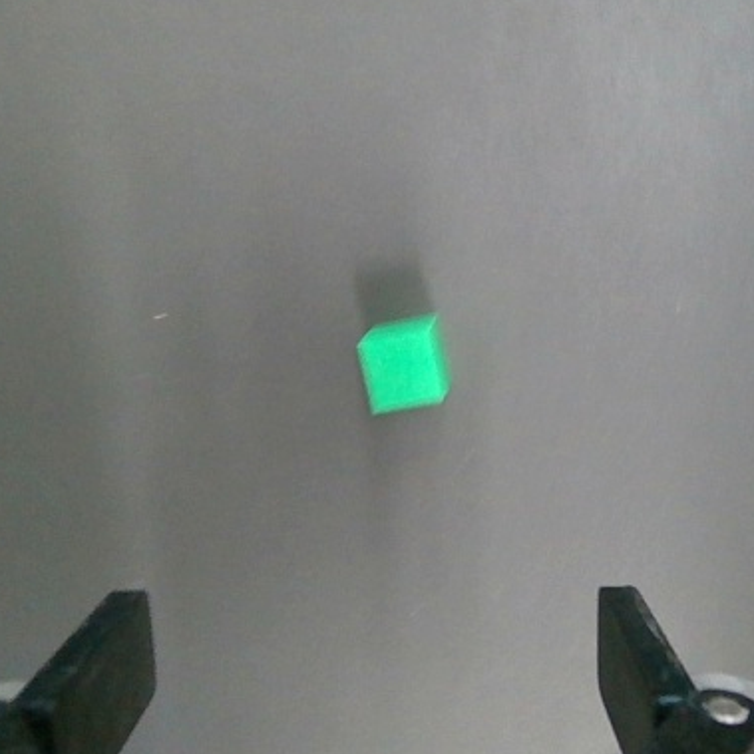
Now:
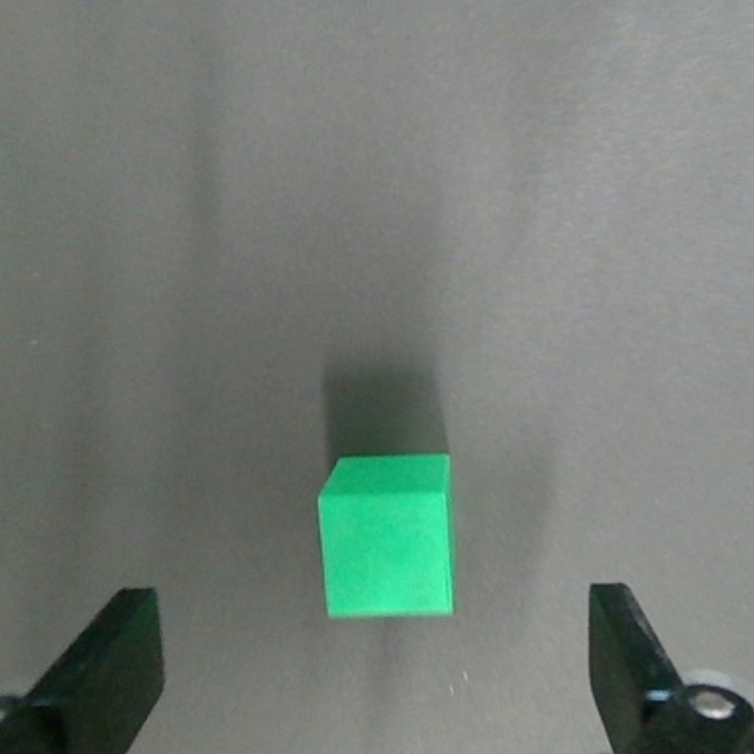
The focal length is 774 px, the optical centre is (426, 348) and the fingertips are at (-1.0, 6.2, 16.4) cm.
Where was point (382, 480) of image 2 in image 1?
[400, 331]
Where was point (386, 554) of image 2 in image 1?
[405, 373]
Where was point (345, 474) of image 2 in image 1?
[375, 333]
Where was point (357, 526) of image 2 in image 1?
[385, 359]
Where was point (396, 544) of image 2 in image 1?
[411, 367]
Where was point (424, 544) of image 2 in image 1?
[429, 364]
